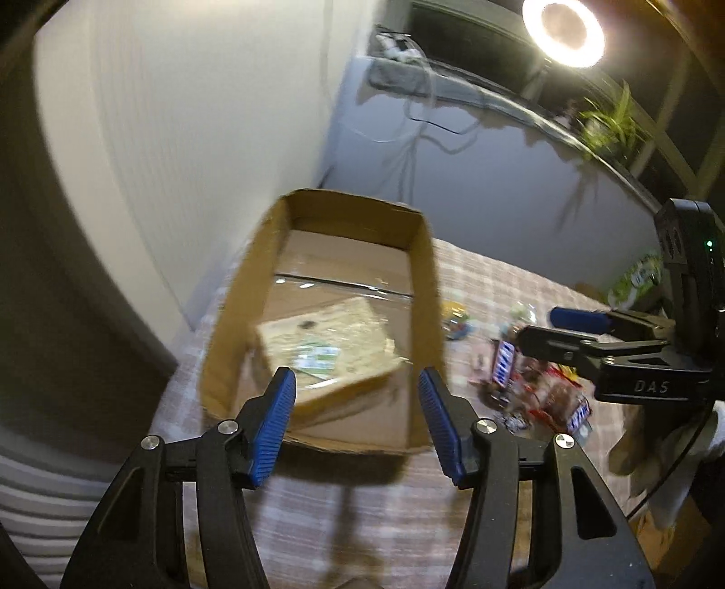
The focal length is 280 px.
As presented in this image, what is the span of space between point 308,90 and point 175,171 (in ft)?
0.985

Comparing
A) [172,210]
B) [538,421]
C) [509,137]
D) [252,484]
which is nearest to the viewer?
[252,484]

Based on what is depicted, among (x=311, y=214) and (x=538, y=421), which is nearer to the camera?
(x=538, y=421)

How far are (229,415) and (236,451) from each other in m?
0.154

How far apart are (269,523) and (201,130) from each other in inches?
12.44

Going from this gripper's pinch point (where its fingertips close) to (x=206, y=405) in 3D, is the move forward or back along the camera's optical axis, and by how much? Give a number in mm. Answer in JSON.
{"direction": "forward", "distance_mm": 28}

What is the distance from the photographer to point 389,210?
30.7 cm

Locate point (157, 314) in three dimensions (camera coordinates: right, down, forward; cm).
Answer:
(-15.7, 1.0, 17.9)

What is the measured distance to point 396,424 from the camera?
0.226m

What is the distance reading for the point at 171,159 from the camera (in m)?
0.149

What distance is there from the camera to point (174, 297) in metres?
0.202

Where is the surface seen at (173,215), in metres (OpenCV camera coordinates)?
(-0.145, -0.068, 0.176)

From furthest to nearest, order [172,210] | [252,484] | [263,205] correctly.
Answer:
[263,205], [172,210], [252,484]

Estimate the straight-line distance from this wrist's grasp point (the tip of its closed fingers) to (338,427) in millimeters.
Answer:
111

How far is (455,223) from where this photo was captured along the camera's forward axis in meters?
0.769

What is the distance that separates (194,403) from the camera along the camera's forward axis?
207 mm

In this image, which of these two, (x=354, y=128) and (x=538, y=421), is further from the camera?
(x=354, y=128)

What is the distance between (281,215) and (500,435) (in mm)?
295

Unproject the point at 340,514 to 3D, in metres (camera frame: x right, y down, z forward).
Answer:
(-0.014, 0.168, 0.175)

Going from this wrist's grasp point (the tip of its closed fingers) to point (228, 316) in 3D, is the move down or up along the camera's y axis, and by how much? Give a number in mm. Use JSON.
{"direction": "up", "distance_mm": 24}

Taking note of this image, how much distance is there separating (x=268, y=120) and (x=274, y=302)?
22.0cm

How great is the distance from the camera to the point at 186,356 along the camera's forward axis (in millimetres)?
228

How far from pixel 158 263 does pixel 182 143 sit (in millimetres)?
93

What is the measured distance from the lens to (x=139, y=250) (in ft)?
0.467

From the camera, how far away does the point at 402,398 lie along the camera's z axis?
0.240 meters

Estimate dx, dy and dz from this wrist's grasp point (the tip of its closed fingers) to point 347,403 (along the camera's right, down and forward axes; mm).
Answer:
(-8, 52, 98)

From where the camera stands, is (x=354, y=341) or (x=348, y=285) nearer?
(x=354, y=341)
